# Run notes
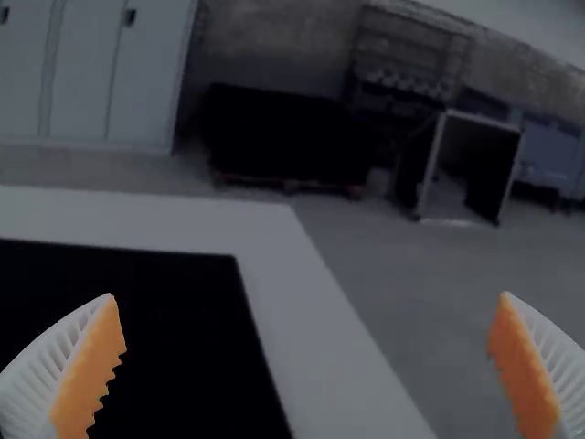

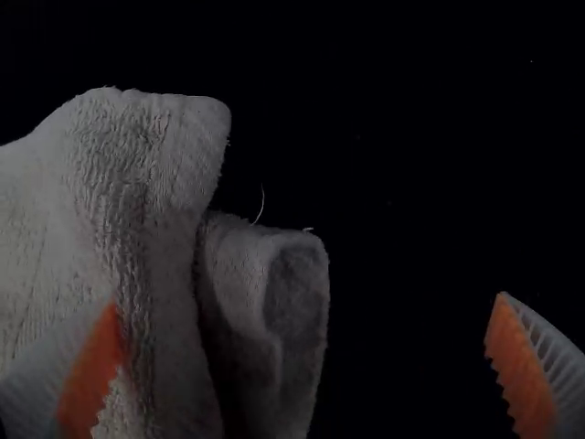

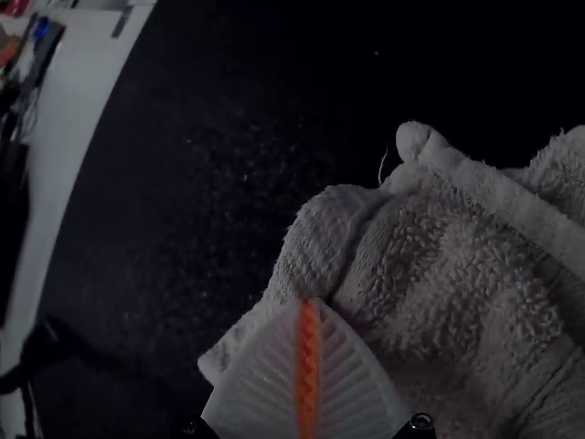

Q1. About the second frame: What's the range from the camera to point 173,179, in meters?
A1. 0.12 m

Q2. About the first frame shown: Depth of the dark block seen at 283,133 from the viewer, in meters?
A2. 3.14 m

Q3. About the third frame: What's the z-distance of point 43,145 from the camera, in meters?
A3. 0.72 m

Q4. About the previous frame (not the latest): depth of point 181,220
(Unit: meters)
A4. 0.12 m

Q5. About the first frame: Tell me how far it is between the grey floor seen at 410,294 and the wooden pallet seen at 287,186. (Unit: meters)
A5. 1.22 m

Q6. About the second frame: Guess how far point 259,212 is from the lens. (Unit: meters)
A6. 0.15 m

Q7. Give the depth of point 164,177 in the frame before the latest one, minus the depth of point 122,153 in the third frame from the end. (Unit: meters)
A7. -3.11 m

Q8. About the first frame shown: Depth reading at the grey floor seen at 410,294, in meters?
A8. 2.34 m

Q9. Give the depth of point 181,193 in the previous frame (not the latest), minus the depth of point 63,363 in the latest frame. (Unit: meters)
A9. -0.27 m

